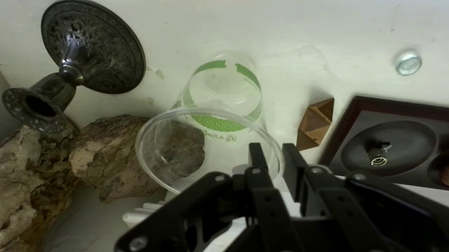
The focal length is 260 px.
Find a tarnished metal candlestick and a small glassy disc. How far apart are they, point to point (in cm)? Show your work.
Tarnished metal candlestick: at (73, 68), depth ≈ 20.5 cm
Small glassy disc: at (408, 63), depth ≈ 20.6 cm
Offset across the image ≈ 26.7 cm
Depth offset = 20.6 - 20.5 = 0.1 cm
Total distance = √(offset across the image² + depth offset²) = √(26.7² + 0.1²) = 26.7 cm
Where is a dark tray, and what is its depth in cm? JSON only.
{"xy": [403, 109], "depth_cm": 23.6}
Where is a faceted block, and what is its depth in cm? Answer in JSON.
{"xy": [317, 120], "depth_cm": 24.6}
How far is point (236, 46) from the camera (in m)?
0.22
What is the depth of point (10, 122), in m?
0.28
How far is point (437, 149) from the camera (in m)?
0.26
